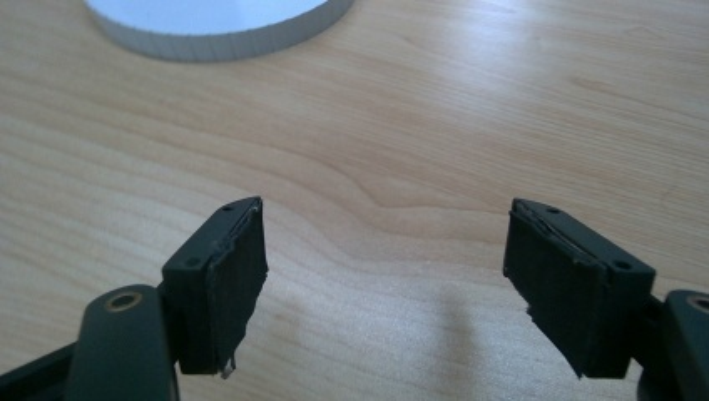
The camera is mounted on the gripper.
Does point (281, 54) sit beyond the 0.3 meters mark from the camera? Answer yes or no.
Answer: No.
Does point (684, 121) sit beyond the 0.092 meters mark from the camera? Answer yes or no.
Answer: Yes.
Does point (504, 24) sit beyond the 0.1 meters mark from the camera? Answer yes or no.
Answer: Yes.
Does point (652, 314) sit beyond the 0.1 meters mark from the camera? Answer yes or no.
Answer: No.
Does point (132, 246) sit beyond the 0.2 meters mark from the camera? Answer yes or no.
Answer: No.
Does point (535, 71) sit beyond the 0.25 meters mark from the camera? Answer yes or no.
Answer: No.
